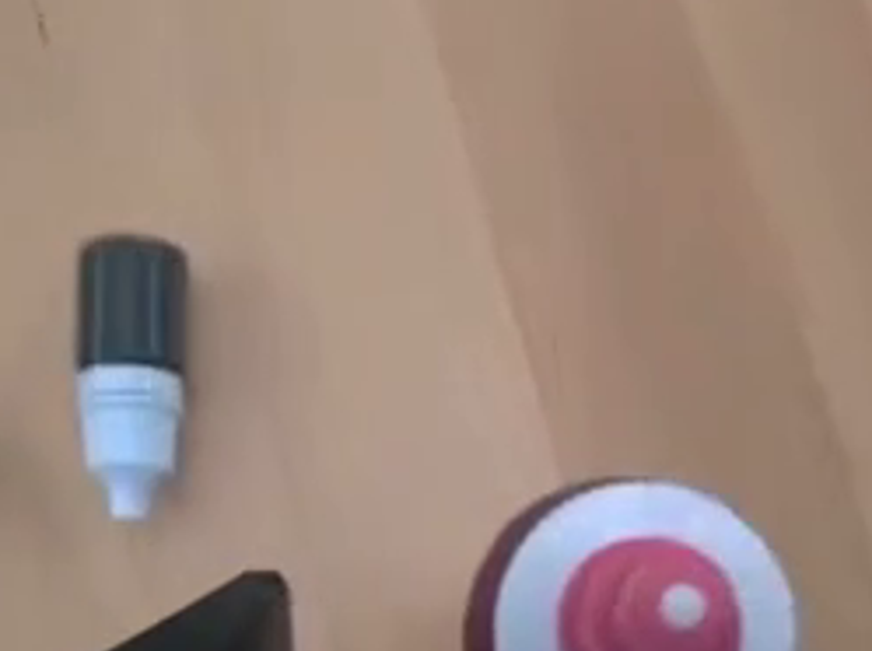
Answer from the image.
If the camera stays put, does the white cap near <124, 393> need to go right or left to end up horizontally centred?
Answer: right
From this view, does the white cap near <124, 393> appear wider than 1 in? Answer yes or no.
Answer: no
